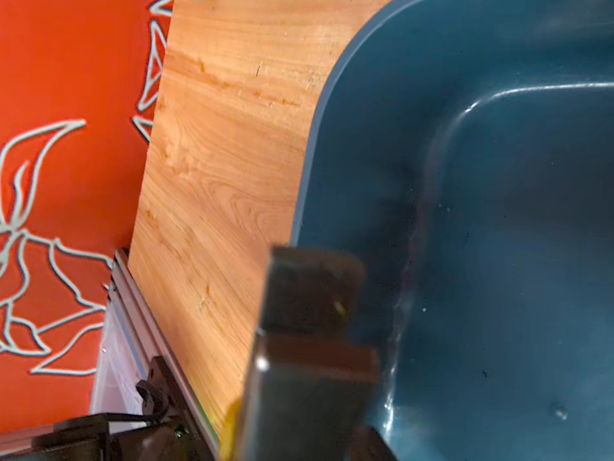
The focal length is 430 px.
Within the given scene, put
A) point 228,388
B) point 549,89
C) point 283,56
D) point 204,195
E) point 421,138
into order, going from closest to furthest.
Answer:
point 549,89 < point 421,138 < point 283,56 < point 228,388 < point 204,195

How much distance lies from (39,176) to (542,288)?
54.2 cm

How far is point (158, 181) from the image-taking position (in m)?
0.480

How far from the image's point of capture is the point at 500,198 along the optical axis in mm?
180

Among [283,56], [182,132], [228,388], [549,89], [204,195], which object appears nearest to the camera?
[549,89]

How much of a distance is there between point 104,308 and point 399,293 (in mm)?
540

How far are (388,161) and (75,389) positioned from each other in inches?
25.63

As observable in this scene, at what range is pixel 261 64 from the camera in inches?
12.75

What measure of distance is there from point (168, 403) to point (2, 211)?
30.9cm

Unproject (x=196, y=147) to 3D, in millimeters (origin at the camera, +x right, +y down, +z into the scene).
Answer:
(-108, -75, 405)

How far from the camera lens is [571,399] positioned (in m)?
0.161

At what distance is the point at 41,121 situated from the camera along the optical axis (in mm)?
482

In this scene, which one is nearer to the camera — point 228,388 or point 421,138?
point 421,138

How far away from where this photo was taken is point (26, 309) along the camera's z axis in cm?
55.8

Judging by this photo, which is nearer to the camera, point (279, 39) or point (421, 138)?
point (421, 138)

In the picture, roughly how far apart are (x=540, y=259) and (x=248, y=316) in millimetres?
208

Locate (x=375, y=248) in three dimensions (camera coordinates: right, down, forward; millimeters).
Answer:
(31, 7, 209)

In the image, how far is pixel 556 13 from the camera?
0.123 meters

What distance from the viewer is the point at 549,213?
166 mm

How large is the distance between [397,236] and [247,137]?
170 millimetres

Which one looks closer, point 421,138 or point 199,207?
point 421,138

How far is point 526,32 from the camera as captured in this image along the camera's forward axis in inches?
5.50

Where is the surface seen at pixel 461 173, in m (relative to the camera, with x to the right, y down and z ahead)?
(0.065, -0.024, 0.193)
